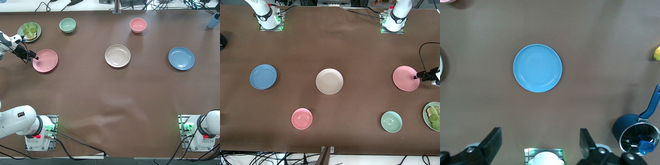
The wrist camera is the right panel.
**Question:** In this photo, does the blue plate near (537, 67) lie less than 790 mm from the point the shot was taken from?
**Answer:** Yes

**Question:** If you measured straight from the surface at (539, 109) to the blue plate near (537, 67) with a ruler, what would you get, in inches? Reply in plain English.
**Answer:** Straight-line distance, the surface at (539, 109) to the blue plate near (537, 67): 7.7 in.

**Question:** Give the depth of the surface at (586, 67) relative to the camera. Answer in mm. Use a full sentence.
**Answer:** In this image, the depth of the surface at (586, 67) is roughly 570 mm.

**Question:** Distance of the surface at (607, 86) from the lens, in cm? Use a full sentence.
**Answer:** The distance from the camera to the surface at (607, 86) is 59.3 cm.

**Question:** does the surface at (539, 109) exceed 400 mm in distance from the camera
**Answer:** Yes

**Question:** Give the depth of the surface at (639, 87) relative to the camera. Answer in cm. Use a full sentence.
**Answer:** The range from the camera to the surface at (639, 87) is 59.5 cm.

